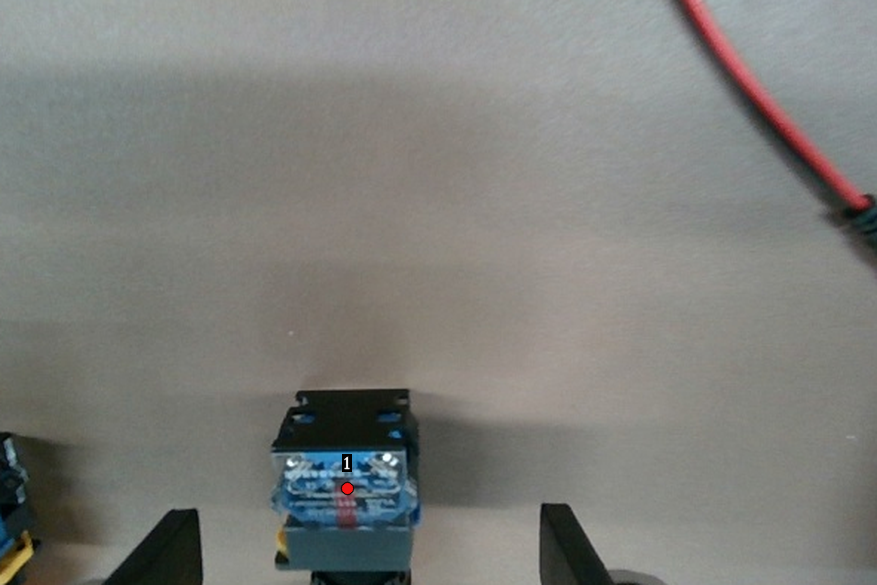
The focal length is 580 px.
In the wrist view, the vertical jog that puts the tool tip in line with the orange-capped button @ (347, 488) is 0.019 m up.
